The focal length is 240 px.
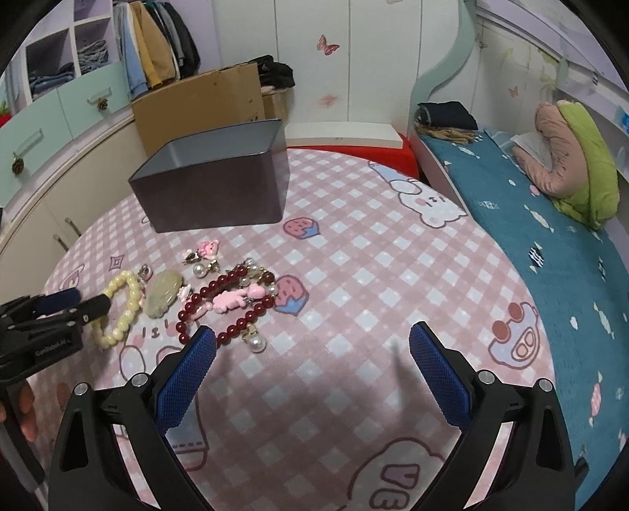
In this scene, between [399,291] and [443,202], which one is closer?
[399,291]

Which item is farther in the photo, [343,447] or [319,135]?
[319,135]

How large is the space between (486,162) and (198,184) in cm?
126.4

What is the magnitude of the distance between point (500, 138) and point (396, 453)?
1.724m

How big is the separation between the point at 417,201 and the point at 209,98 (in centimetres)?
75.0

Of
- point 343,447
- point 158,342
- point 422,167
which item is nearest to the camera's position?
point 343,447

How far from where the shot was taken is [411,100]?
1127 mm

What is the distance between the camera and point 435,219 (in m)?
0.206

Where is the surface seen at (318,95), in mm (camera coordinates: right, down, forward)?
(49, -981, 1192)

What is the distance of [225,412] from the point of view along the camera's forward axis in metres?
0.114

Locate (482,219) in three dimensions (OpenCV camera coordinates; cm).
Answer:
(55.2, -13.5, 62.8)

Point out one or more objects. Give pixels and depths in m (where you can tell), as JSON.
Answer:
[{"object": "blue sheet", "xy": [550, 256]}, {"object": "green jade pendant", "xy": [163, 293], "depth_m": 0.161}, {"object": "red cushion", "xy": [397, 153], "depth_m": 1.084}, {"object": "pale yellow bead bracelet", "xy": [125, 298]}, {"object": "dark red bead bracelet", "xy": [232, 310]}, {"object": "dark open box", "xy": [216, 184], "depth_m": 0.181}]

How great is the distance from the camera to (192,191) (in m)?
0.185

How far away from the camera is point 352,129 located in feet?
3.926

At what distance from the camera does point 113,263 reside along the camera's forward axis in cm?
19.9

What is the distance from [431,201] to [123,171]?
100.5 centimetres

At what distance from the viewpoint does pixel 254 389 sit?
0.124 metres

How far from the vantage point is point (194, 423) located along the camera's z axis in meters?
0.108
